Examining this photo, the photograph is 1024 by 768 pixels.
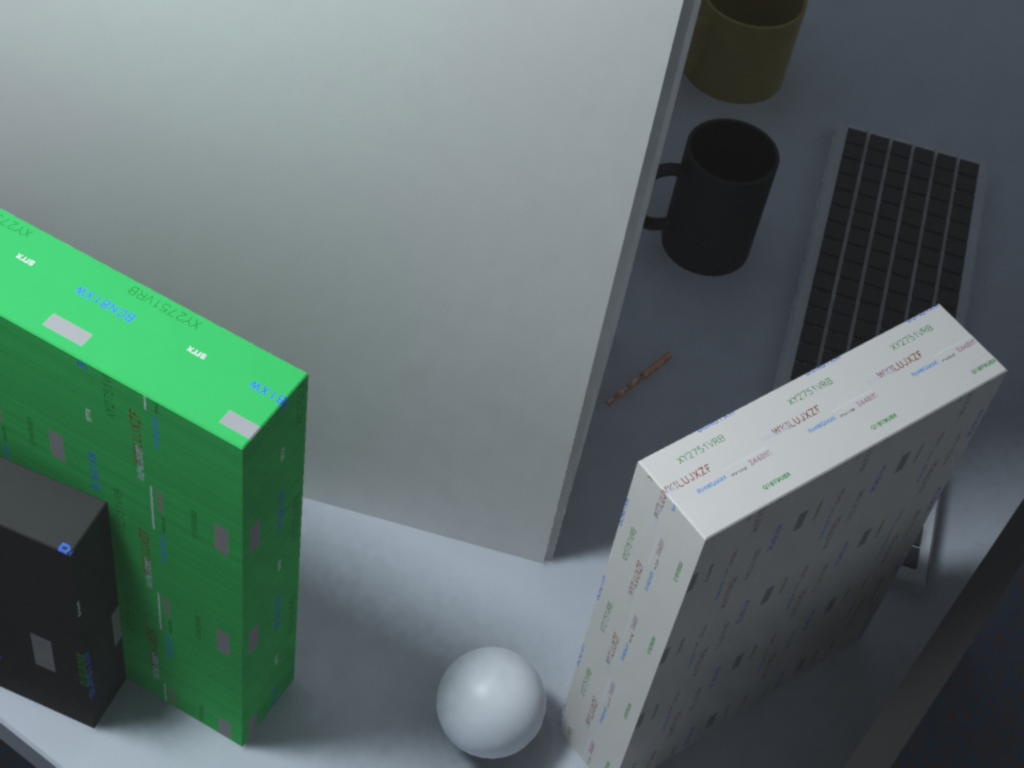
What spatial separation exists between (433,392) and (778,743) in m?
0.313

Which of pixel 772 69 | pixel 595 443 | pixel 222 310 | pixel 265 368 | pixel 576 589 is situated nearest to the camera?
pixel 265 368

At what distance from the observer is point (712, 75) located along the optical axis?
4.802 feet

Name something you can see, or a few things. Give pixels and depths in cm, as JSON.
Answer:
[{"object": "ball", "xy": [491, 702], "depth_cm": 103.0}, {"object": "box", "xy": [770, 539], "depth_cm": 90.6}]

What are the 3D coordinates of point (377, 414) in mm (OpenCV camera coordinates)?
(-84, 19, 1089)

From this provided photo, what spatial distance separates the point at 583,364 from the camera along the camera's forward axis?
1.006 metres

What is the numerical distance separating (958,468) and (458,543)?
0.372m

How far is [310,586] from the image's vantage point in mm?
1137

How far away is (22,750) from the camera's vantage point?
106.3cm

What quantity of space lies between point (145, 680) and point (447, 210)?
357 millimetres

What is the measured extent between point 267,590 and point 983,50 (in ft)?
3.004

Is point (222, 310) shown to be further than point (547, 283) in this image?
Yes

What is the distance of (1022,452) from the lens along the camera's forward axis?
1.279 meters

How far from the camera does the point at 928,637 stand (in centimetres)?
117.0

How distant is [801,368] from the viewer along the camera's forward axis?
128.1 cm

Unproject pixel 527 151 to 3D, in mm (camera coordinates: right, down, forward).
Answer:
(8, -118, 892)

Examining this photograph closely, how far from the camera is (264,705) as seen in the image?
1.062 meters

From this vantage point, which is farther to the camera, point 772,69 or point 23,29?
point 772,69
